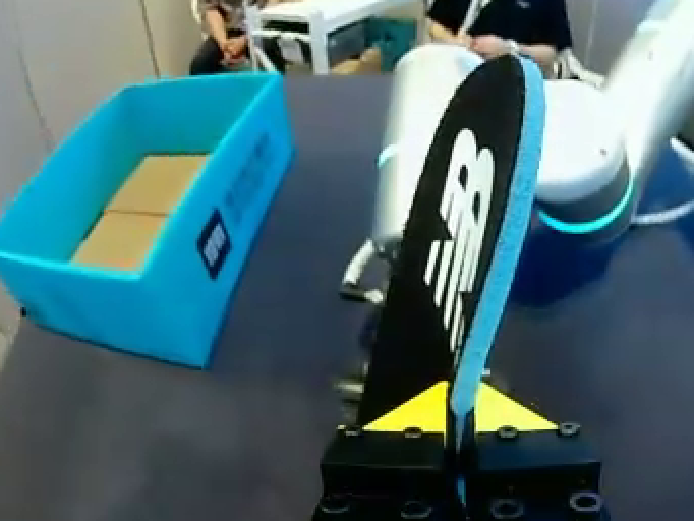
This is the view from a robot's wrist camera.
Question: How much more distant than point column 406, row 200 is point column 204, row 440?
Answer: 2.3 inches

Question: Which one's further back, point column 509, row 408 or point column 131, row 458?
Answer: point column 131, row 458

Question: I'm wondering how far point column 131, row 458 is from point column 171, row 507.
Answer: 2.7 inches

Question: Determine whether point column 230, row 475 is positioned farther from the camera than point column 347, row 367.
Answer: nope

Question: Depth of point column 171, row 507 from the viewer?
Answer: 12.7 inches

Question: How far are point column 347, row 367 and point column 509, row 408 from each other?
Answer: 12.6 inches

